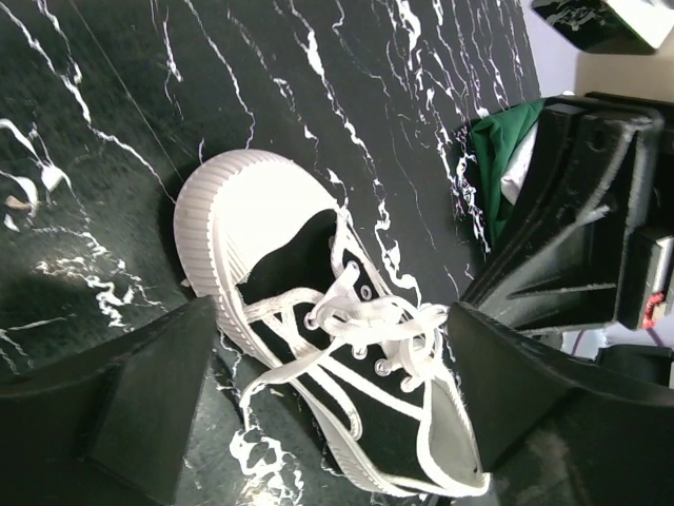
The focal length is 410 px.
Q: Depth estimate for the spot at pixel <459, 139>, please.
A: Estimated at 401 mm.
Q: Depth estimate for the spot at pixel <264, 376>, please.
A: Estimated at 203 mm.
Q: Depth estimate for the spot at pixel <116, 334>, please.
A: Estimated at 186 mm.
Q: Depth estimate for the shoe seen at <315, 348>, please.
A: Estimated at 199 mm.
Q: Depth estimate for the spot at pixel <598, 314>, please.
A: Estimated at 199 mm.
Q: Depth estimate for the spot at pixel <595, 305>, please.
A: Estimated at 200 mm.
